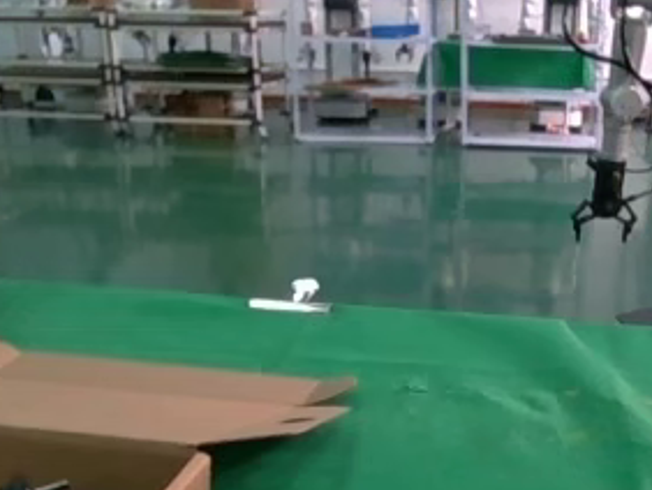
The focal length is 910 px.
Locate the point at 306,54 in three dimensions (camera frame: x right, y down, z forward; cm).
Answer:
(-8.3, -103.7, 528.8)

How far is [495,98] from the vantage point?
5.115 metres

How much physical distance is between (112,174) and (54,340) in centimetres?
390.7

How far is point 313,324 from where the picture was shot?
78.8 cm

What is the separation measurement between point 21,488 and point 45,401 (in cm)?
13.7

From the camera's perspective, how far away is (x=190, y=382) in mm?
678

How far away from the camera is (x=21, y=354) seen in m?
0.739

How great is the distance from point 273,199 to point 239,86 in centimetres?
115.1

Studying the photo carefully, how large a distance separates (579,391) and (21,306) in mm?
498

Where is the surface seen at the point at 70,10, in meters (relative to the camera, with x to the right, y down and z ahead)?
(-1.260, -1.165, 5.085)

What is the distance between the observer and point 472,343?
2.407 feet

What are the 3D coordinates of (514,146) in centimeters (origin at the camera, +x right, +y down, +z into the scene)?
(102.6, -53.2, 493.6)

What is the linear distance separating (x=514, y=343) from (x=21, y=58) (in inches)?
200.57

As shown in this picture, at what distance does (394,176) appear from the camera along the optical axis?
174.94 inches

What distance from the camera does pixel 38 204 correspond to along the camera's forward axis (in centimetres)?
410.4

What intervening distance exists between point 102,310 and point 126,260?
2.599 m

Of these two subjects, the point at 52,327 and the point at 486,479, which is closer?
the point at 486,479

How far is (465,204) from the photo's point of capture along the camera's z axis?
4.032m

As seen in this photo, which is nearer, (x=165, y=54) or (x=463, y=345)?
(x=463, y=345)

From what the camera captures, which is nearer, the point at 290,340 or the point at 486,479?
the point at 486,479

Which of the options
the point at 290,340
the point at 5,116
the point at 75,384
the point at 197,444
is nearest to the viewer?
the point at 197,444

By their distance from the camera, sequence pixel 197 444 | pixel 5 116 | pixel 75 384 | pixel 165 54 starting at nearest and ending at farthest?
pixel 197 444 < pixel 75 384 < pixel 165 54 < pixel 5 116

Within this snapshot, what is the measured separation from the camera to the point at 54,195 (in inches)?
168.07
